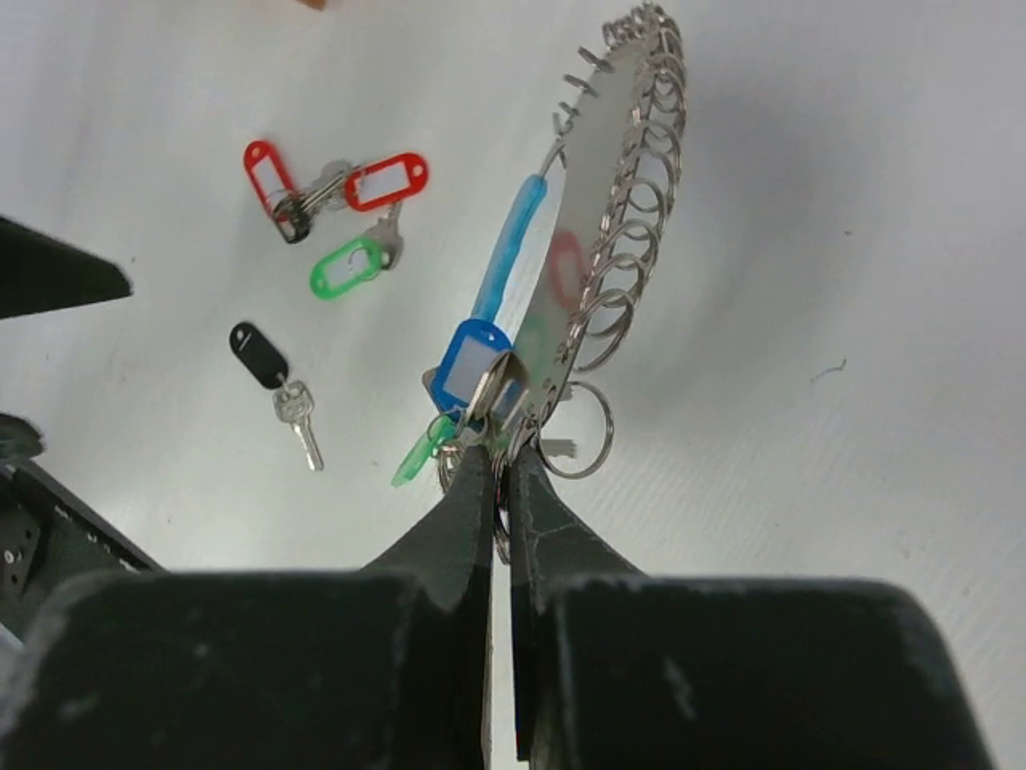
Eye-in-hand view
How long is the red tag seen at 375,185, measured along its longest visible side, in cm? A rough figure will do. 5 cm
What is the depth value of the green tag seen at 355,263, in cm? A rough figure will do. 34 cm
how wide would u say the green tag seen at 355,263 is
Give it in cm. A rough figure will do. 2 cm
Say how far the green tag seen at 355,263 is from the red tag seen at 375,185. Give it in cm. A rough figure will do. 4 cm
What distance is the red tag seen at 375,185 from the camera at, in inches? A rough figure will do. 13 in
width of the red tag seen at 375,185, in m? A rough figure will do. 0.02 m
